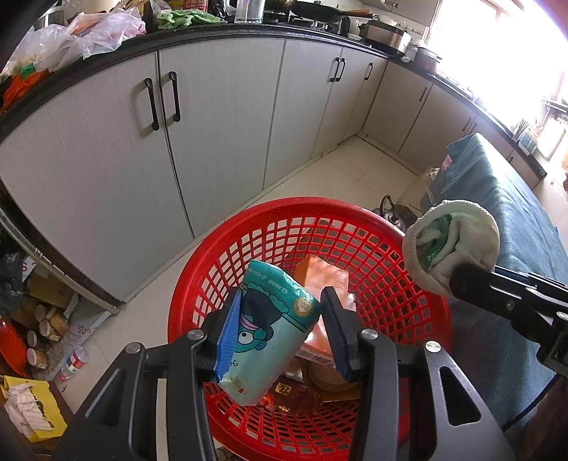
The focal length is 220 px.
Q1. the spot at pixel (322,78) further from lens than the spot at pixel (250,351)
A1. Yes

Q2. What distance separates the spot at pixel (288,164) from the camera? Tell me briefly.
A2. It's about 40.6 inches away.

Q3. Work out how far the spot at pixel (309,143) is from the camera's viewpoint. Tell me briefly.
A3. Estimated at 40.9 inches.

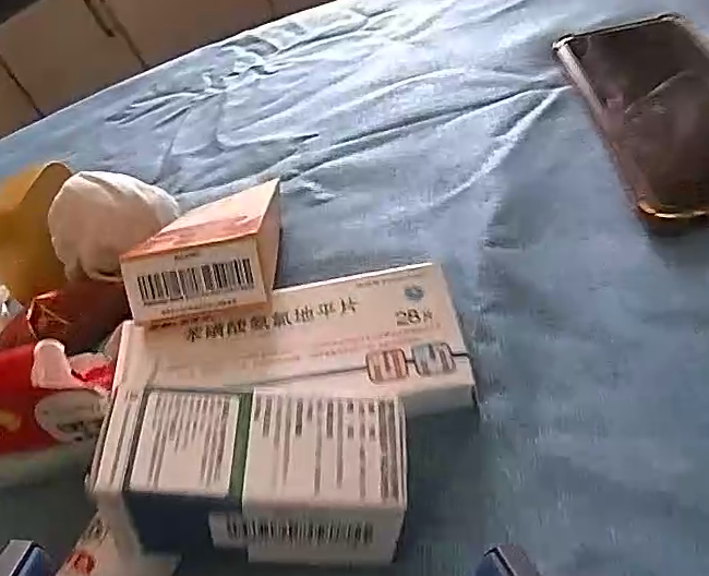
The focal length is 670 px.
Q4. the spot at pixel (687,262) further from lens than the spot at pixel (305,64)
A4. No

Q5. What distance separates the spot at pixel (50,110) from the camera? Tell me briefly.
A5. It's about 64.6 inches away.

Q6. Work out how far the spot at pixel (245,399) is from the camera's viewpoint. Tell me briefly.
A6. Estimated at 6.4 inches.

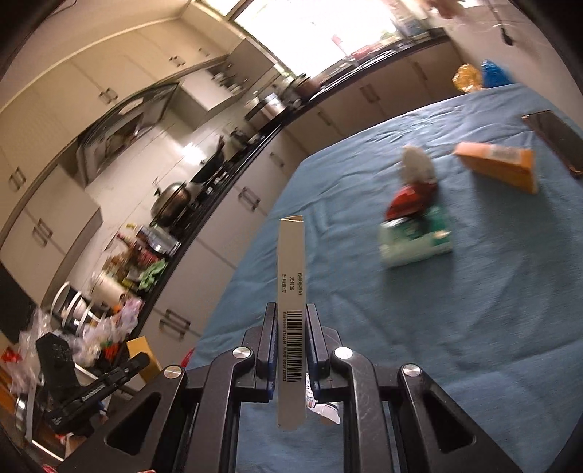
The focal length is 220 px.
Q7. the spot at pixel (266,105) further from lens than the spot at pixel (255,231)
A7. Yes

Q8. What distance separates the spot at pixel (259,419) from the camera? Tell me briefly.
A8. It's about 7.5 inches away.

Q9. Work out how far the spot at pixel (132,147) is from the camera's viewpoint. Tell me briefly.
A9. Estimated at 48.2 inches.

